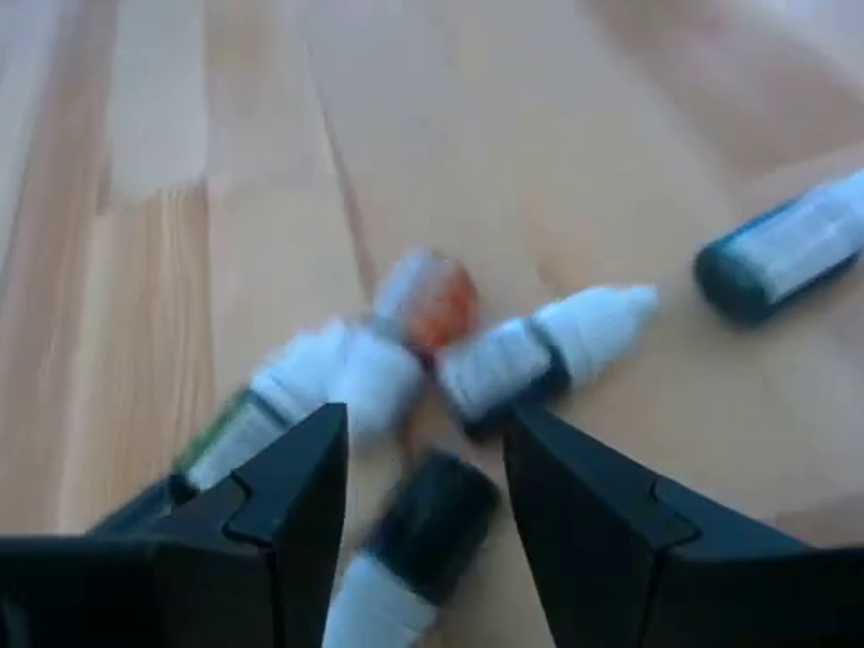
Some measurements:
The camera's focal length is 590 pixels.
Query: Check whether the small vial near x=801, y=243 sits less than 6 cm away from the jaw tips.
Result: no
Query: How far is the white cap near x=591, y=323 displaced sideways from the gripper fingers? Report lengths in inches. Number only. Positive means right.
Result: 1.3
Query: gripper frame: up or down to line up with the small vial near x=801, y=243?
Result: up
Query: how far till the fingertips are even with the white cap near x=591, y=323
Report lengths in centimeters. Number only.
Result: 1.3
